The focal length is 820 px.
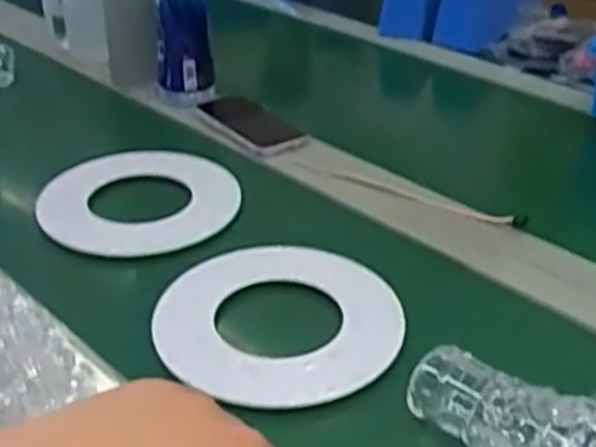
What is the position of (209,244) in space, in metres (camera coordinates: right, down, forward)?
(-0.080, 0.019, 0.741)

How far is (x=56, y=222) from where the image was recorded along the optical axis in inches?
31.18

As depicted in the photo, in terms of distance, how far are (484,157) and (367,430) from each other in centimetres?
79.8

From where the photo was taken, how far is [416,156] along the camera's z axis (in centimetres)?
140.2

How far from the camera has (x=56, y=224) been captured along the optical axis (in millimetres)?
791

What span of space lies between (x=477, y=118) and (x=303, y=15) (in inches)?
13.25

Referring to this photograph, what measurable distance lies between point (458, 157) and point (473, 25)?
214 mm

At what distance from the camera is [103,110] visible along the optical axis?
1109mm

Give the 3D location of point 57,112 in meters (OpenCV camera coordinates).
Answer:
(-0.326, -0.151, 1.112)

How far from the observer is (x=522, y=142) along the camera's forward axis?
3.944 ft

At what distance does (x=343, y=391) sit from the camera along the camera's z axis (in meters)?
0.591

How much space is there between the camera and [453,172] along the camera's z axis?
1373 millimetres

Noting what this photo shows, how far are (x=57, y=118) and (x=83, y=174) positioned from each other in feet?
0.982

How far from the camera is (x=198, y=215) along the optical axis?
0.796 metres

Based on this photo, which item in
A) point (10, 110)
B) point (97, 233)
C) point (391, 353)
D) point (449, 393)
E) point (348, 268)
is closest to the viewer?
point (449, 393)

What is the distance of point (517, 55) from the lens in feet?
3.791

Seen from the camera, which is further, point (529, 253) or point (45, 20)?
point (45, 20)

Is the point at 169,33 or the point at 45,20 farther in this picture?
the point at 45,20

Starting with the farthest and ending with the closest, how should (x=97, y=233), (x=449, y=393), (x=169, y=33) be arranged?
1. (x=169, y=33)
2. (x=97, y=233)
3. (x=449, y=393)

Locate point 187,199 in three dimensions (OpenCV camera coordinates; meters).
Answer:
(-0.110, -0.024, 0.819)

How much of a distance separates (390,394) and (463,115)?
2.494 ft

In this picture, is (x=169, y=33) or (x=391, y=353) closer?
(x=391, y=353)

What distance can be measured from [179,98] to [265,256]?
36.9 centimetres
